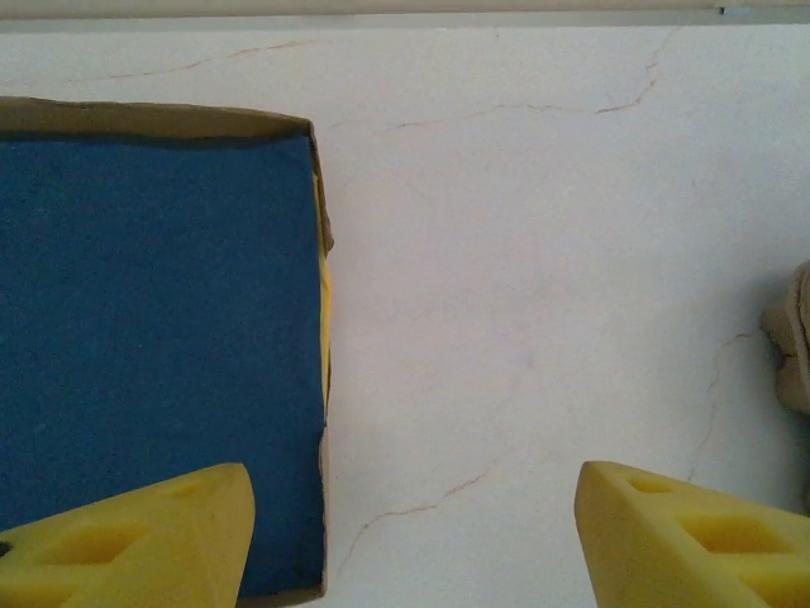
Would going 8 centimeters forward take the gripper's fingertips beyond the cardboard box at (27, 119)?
No.

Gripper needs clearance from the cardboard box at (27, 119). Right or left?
Right.

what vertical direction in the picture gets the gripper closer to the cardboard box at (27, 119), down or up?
Up.

